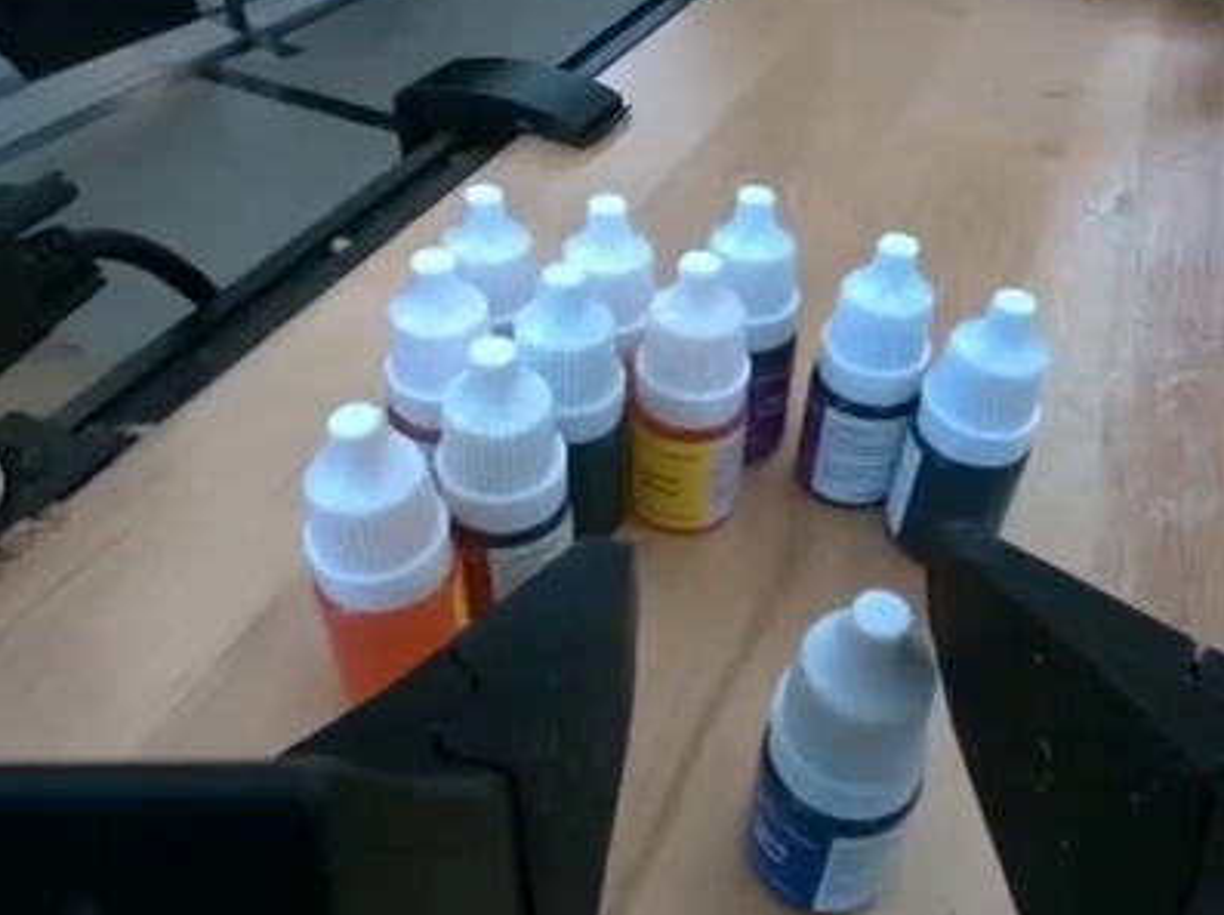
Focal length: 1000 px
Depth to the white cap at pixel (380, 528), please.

Around 118 mm.

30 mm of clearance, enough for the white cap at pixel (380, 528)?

yep

